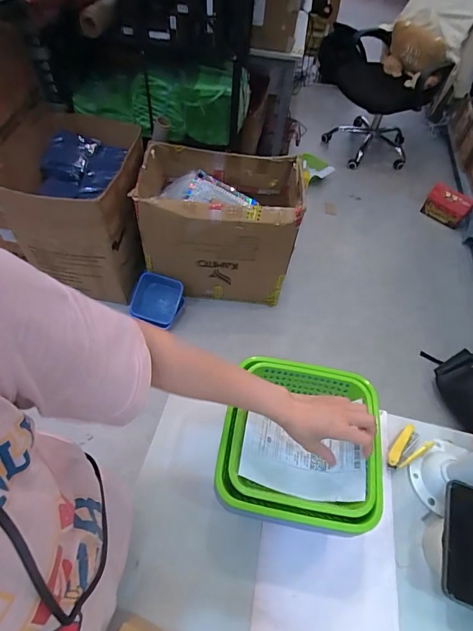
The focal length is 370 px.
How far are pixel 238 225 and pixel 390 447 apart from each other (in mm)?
931

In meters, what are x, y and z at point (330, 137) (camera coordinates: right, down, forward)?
(0.652, -1.239, 2.592)

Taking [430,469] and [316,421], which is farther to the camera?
[430,469]

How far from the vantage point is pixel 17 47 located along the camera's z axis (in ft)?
4.111

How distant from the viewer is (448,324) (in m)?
1.697

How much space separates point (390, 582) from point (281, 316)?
1236 millimetres

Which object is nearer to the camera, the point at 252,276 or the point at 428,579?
the point at 428,579

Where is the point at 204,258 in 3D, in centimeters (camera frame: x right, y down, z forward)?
(-12.8, -22.8, 149.3)

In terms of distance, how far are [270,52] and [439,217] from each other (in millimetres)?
1299

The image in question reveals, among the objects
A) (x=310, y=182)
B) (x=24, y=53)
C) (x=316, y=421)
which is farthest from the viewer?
(x=310, y=182)

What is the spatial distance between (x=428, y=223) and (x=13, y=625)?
2.425 meters

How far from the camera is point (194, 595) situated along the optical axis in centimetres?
52.7

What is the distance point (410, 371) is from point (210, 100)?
1381mm

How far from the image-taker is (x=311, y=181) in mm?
2244

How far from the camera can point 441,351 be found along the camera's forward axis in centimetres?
164.3

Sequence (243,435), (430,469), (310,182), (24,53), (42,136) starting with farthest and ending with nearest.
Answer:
(310,182) > (42,136) > (24,53) > (430,469) > (243,435)

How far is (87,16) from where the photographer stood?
4.099 ft

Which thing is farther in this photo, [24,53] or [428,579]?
[24,53]

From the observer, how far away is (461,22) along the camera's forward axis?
2.069 metres

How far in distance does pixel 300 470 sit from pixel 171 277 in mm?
1196

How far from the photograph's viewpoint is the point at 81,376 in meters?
0.282

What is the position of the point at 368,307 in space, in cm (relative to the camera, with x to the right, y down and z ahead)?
(62.7, -3.8, 177.4)

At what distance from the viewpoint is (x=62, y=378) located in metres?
0.264
